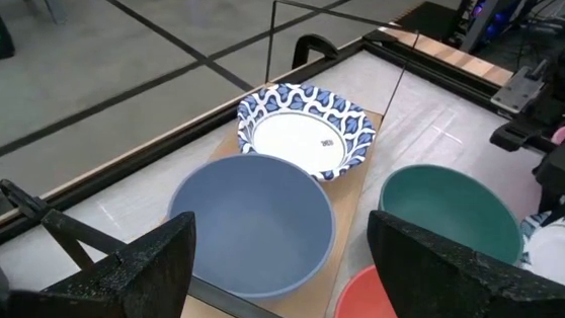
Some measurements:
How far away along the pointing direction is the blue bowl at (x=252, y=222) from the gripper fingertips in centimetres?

Around 22 cm

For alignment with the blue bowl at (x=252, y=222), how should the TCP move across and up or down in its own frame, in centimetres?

1 cm to the left / 12 cm down

